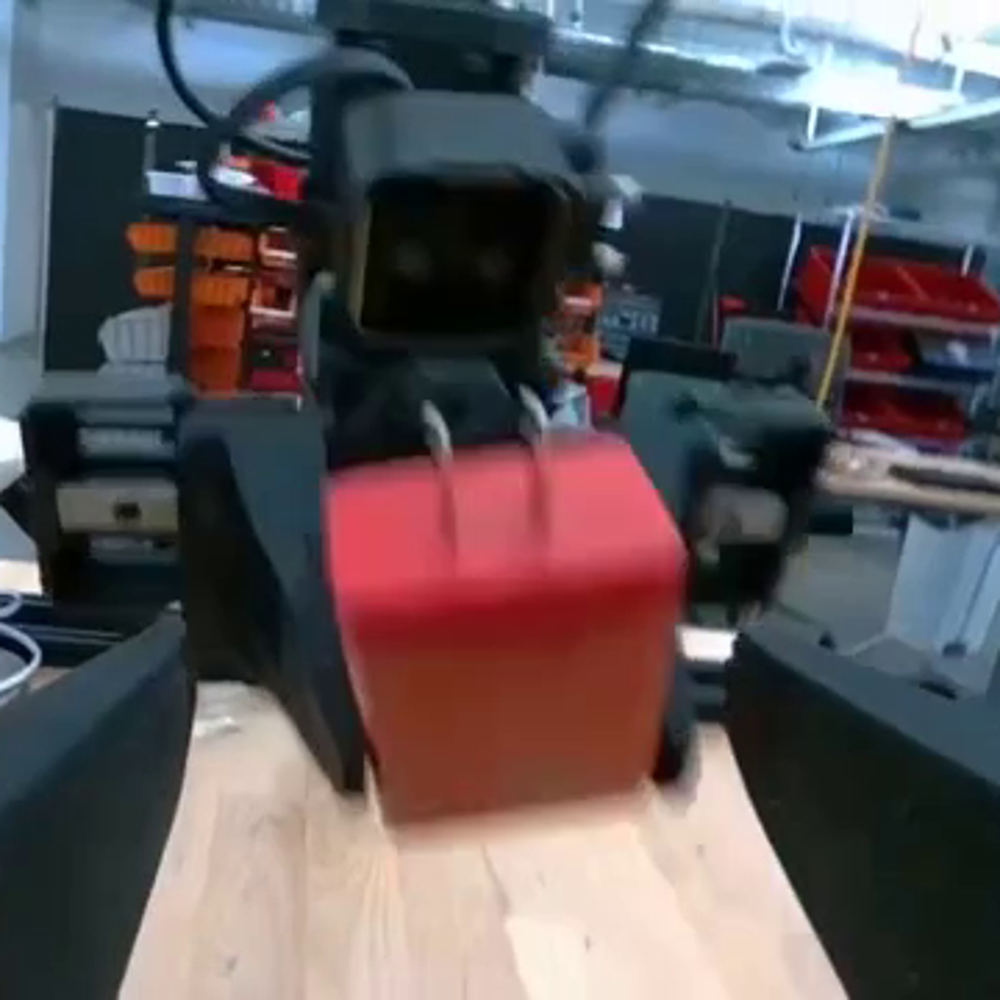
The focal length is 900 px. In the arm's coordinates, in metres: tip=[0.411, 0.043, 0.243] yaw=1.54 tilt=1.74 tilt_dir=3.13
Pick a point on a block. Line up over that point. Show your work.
Block: at (504, 626)
Going straight down, the gripper lands at: (457, 659)
Error right in the picture ≈ 0.006 m
Error up in the picture ≈ 0.006 m
Picture right, in the arm's axes = (cos(yaw), sin(yaw)) = (cos(1.54), sin(1.54)) = (0.031, 1.000)
Picture up, in the arm's axes = (-sin(yaw), cos(yaw)) = (-1.000, 0.031)
Move = error right × picture right + error up × picture up = 0.006 × (0.031, 1.000) + 0.006 × (-1.000, 0.031) = (-0.006, 0.006) m
Goal = tip + move = (0.411, 0.043) + (-0.006, 0.006) = (0.405, 0.049) m
Length of the move = √((-0.006)² + 0.006²) = 0.008 m
Lined up before the move (within 0.02 m)? 0.008 < 0.02, so yes
